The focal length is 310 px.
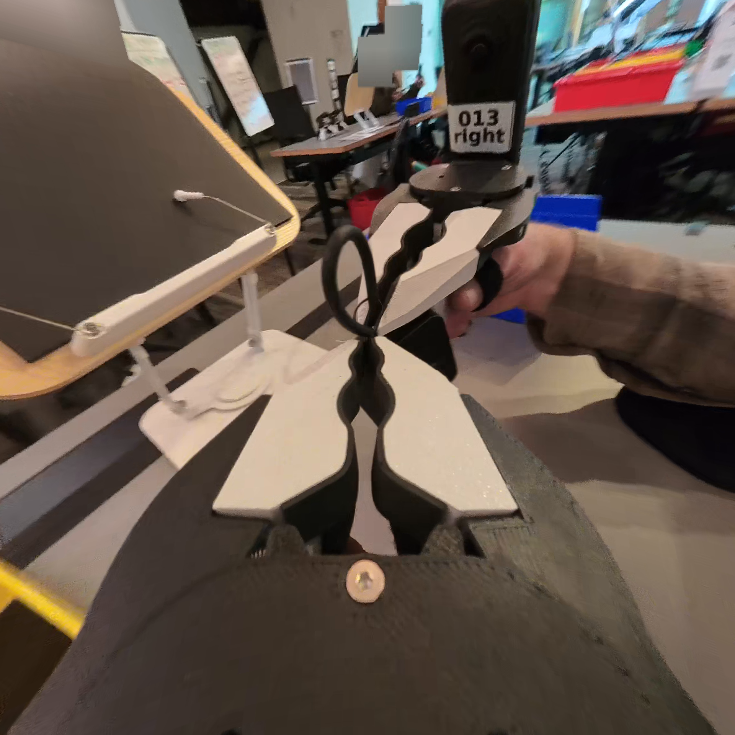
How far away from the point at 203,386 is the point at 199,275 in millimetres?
202

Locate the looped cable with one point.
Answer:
(348,278)

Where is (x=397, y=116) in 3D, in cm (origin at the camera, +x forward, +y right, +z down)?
(269.9, 26.6, -219.3)

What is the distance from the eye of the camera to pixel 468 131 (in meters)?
0.195

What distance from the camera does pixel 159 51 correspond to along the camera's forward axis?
1094mm

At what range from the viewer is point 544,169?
283.8 cm

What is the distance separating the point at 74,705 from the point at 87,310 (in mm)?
279

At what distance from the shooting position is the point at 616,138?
136.5 centimetres

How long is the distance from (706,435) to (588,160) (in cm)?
346.6

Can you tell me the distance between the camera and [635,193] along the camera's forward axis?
6.770 ft

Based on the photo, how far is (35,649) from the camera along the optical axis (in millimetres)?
235

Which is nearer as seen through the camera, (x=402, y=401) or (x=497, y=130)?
(x=402, y=401)

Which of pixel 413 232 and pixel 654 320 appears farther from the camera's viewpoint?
pixel 654 320

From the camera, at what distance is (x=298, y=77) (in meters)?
2.857

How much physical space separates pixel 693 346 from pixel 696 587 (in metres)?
0.170

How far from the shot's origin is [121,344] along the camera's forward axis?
24.8 cm

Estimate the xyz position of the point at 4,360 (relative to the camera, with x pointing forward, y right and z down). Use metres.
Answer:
(0.210, -0.247, -0.005)

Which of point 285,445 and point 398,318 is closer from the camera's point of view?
point 285,445
